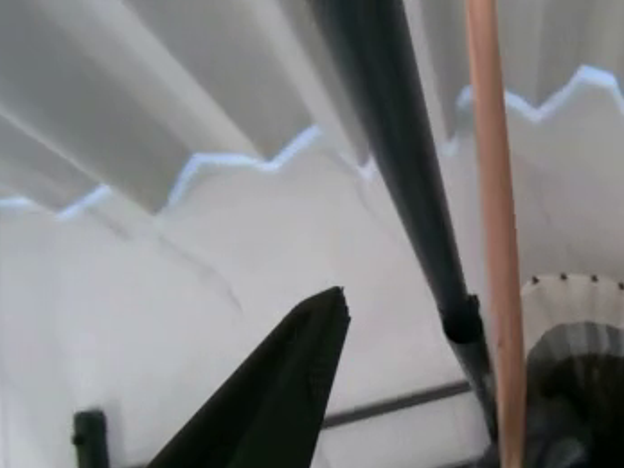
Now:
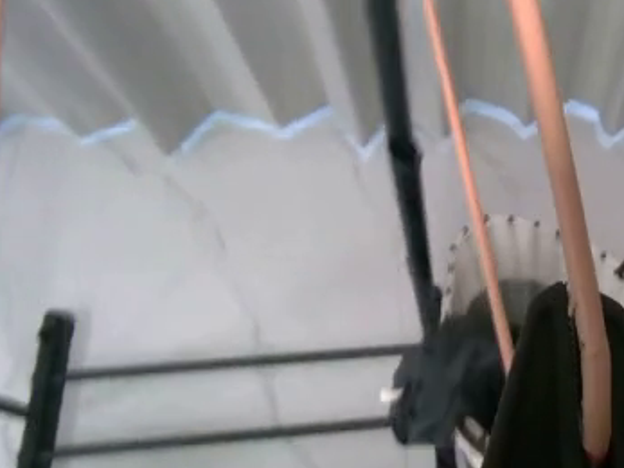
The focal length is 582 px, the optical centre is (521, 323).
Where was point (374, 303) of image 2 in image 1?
[410, 341]
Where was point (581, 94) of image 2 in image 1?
[594, 59]
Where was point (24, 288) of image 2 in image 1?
[43, 391]
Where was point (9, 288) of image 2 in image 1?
[29, 392]
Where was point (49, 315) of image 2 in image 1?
[78, 419]
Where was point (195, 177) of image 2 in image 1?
[189, 232]
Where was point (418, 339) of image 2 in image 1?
[463, 373]
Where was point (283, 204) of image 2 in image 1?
[290, 246]
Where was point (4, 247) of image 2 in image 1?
[11, 348]
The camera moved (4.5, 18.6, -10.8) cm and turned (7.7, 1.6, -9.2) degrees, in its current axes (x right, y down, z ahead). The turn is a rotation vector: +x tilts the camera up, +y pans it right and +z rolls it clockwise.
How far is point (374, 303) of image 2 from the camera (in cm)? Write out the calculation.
In image 1: (410, 341)
Lens distortion: small
With the camera's turn undone = (410, 341) rotated by (-7.7, -1.6, 9.2) degrees = (384, 400)
Parallax in y = 400 - 303 = 97 px
Pixels from centre = 400 - 323 = 77 px
Depth = (focal length × move down - pixels from centre × move ahead) / parallax = (582 × 18.6 - 77 × (-10.8)) / 97 = (10825.2 - (-831.6)) / 97 = 11656.8 / 97 = 120.2 cm
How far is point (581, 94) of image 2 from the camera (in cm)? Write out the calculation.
In image 1: (594, 59)
Lens distortion: small
With the camera's turn undone = (594, 59) rotated by (-7.7, -1.6, 9.2) degrees = (608, 162)
Parallax in y = 162 - 94 = 68 px
Pixels from centre = 162 - 323 = -161 px
Depth = (focal length × move down - pixels from centre × move ahead) / parallax = (582 × 18.6 - (-161) × (-10.8)) / 68 = (10825.2 - 1738.8) / 68 = 9086.4 / 68 = 133.6 cm
